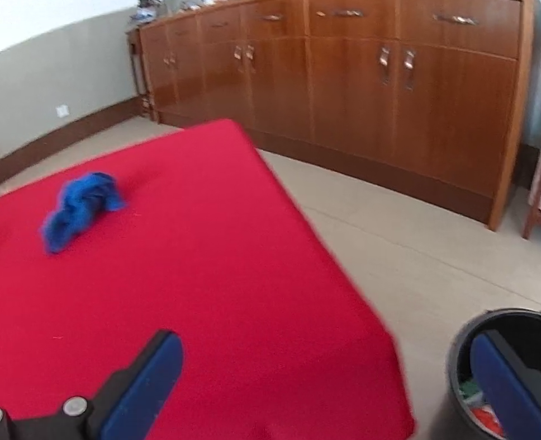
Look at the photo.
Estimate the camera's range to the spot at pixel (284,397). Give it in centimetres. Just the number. 18.5
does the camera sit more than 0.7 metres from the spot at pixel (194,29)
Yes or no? yes
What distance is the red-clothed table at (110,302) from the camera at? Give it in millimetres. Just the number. 247
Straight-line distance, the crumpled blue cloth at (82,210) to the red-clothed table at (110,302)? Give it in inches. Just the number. 5.8
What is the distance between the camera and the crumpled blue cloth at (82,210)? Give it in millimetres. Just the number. 343
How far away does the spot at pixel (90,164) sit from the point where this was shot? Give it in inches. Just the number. 21.6
